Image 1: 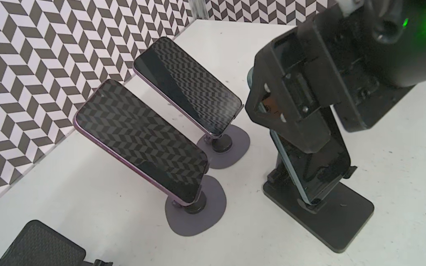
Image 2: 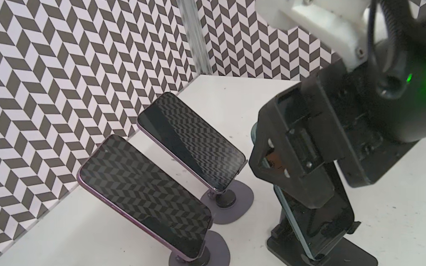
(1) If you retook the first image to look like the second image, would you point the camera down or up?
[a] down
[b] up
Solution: b
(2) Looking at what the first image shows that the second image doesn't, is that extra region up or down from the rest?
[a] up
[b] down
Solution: b
